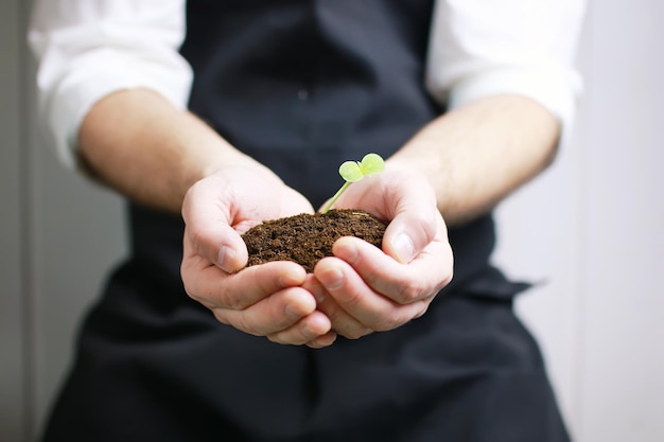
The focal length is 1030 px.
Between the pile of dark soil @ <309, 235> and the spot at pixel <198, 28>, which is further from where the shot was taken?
The spot at pixel <198, 28> is further away.

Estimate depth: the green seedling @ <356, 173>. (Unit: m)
I'd say 0.678 m.

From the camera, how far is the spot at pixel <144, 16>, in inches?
Maybe 35.0 in.

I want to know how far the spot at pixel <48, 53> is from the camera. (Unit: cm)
Around 89.5 cm.

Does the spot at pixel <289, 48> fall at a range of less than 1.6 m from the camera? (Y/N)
Y

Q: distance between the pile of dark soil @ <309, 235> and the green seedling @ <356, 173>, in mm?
Approximately 56 mm.

